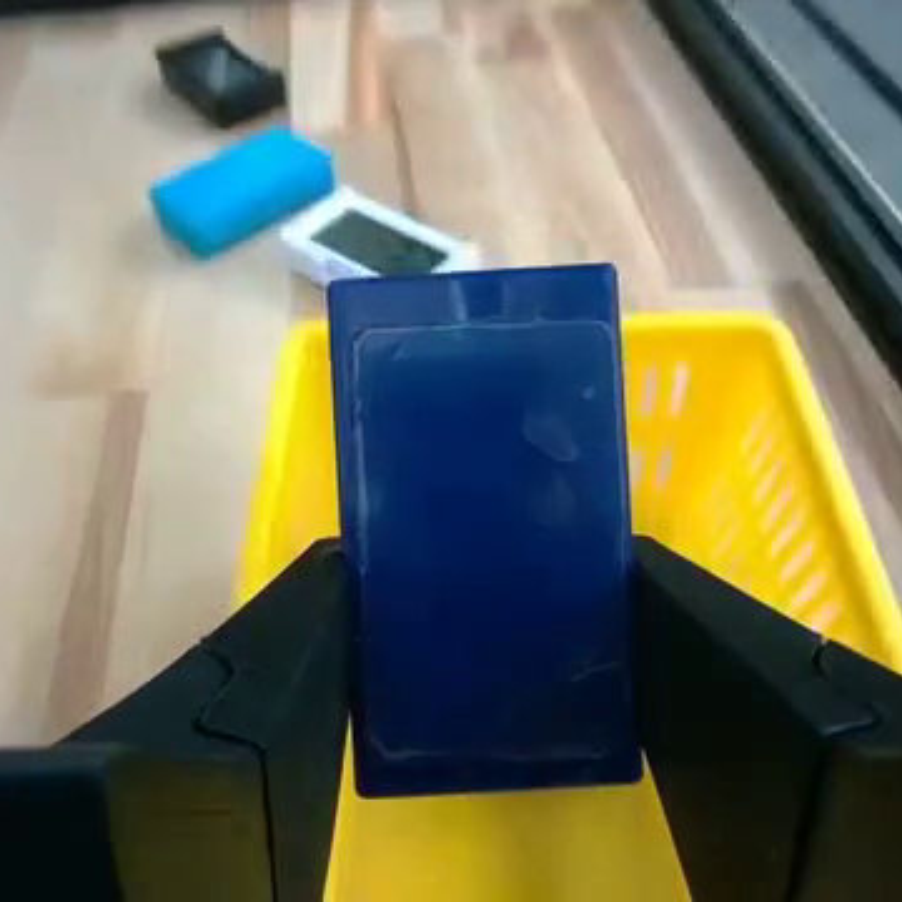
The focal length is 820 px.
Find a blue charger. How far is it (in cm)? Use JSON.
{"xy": [266, 176], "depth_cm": 30.5}
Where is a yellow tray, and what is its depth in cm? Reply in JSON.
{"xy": [745, 502], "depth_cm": 18.8}
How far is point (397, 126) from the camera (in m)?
0.355
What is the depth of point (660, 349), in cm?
18.7
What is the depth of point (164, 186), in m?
0.303
